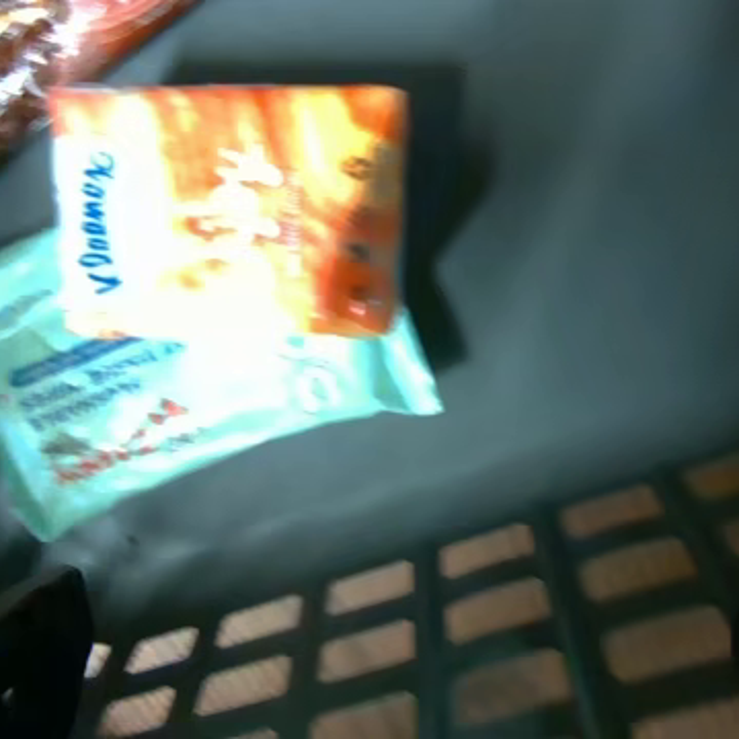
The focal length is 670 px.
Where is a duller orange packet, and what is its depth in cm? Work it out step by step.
Pixel: (230, 183)
Endpoints: (57, 213), (400, 210)
Size in pixels = √((400 - 57)² + (213 - 210)²) = 343 px
Physical size ≈ 7.2 cm
Depth = focal length × physical size / size in pixels = 670 × 7.2 / 343 = 14.1 cm
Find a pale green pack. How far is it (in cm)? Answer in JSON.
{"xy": [111, 413], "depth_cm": 17.8}
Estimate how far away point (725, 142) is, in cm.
17.4
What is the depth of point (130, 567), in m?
0.220
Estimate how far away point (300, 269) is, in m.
0.140
